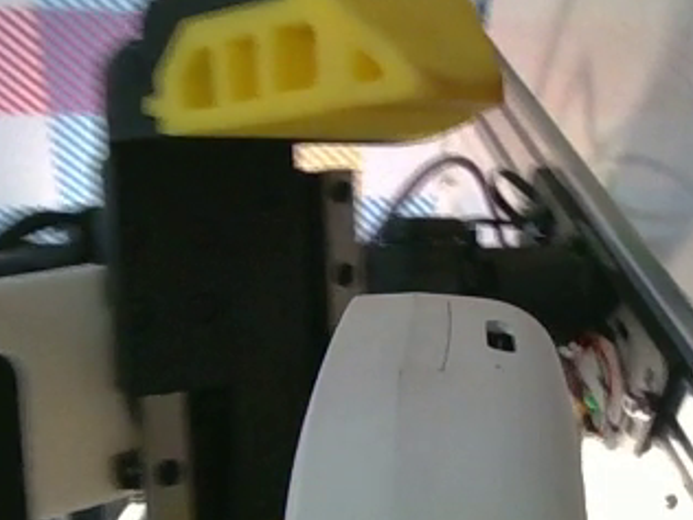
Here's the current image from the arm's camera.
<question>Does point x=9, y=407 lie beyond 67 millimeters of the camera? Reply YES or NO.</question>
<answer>YES</answer>
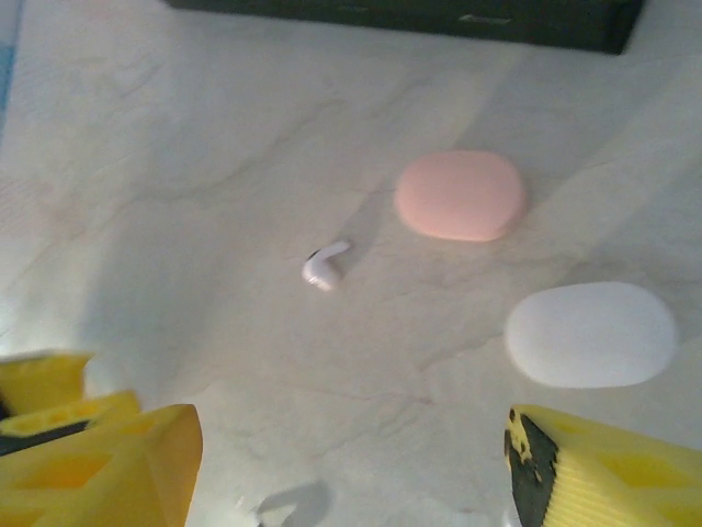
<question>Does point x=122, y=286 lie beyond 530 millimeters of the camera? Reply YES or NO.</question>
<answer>NO</answer>
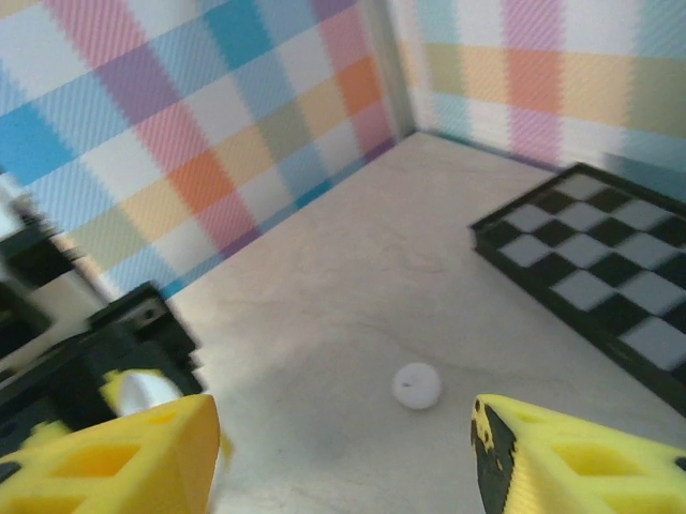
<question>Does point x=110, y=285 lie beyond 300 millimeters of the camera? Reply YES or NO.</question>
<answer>YES</answer>
